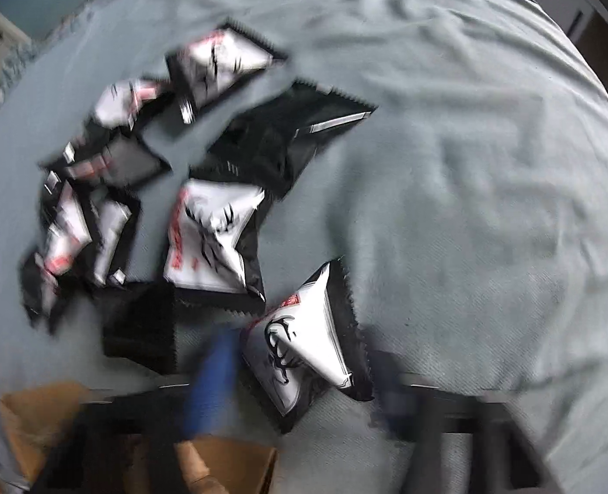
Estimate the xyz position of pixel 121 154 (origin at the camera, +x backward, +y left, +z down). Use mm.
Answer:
(-105, 89, -47)

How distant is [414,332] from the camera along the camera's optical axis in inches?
4.36

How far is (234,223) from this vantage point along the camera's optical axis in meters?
0.101

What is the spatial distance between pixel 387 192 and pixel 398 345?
0.230 feet

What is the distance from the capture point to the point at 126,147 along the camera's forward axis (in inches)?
4.13

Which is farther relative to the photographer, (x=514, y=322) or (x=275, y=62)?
(x=275, y=62)

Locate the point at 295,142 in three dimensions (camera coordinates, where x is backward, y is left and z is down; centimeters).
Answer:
(-11.8, 0.4, -4.8)

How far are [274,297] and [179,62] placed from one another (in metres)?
0.143

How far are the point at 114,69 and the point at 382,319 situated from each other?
1.030 ft

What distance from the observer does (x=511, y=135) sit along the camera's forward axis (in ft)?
0.376

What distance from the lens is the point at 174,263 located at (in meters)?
0.105

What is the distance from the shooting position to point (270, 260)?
0.408 feet

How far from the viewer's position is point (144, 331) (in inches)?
3.80

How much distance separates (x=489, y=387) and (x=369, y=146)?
0.137 meters

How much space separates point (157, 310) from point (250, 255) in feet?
0.154

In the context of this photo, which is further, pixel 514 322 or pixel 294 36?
pixel 294 36

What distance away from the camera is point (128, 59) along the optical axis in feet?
0.571

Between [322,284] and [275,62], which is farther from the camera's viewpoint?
[275,62]

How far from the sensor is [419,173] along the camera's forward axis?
0.120 m

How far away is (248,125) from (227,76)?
0.135 ft

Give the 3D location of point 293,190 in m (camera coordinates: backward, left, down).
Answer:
(-0.127, 0.005, -0.027)
